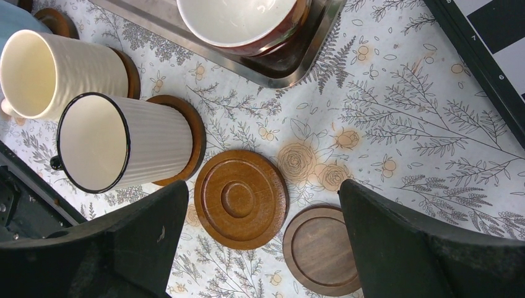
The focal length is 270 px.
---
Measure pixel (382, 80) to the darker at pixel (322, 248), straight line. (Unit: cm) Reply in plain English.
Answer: approx 17.0 cm
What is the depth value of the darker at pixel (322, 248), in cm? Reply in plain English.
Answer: Roughly 26.4 cm.
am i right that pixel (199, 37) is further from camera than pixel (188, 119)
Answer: nope
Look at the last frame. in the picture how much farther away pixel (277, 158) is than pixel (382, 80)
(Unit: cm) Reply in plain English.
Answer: 3.9 cm farther.
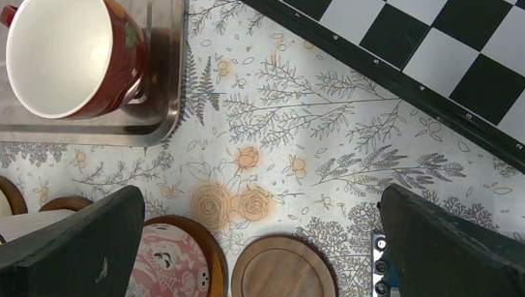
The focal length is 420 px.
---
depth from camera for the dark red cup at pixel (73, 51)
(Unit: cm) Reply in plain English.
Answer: Somewhere near 38.5 cm.
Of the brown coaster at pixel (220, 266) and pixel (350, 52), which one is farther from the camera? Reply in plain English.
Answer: I'd go with the brown coaster at pixel (220, 266).
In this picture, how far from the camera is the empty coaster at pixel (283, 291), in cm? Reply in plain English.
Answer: Close to 33.7 cm.
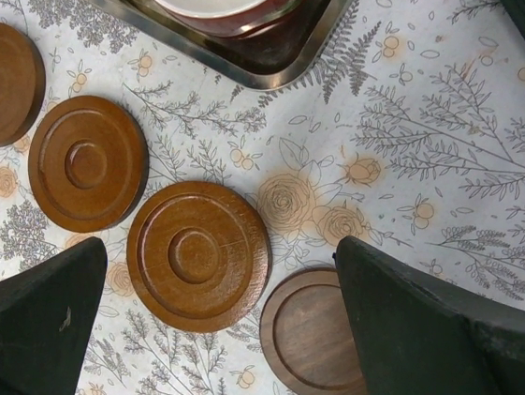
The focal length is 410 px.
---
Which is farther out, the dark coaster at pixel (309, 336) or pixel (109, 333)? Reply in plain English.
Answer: Pixel (109, 333), I'd say.
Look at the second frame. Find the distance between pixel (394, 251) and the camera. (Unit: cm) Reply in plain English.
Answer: That's 13.5 cm.
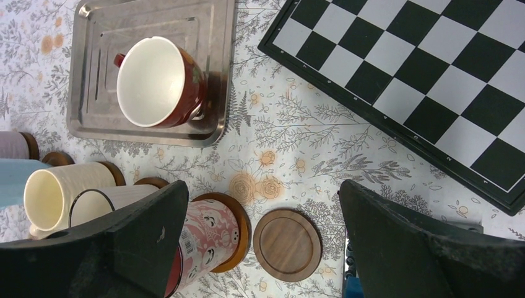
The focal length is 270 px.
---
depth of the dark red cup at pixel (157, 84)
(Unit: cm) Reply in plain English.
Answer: 38.5 cm.
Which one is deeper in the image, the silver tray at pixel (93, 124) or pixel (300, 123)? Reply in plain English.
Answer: The silver tray at pixel (93, 124) is farther.
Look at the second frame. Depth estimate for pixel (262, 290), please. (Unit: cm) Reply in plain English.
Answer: 34.3 cm.
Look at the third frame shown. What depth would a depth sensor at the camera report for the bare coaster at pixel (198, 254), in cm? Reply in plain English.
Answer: It's roughly 29.3 cm from the lens.
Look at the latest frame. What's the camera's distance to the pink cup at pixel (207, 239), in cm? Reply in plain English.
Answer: 28.8 cm.
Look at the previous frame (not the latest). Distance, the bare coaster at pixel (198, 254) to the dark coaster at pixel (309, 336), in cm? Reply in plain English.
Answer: Estimated: 9.4 cm.
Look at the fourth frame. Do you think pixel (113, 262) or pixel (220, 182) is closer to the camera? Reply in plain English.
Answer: Pixel (113, 262), it seems.
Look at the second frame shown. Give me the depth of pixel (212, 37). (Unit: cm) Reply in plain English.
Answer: About 36.8 cm.
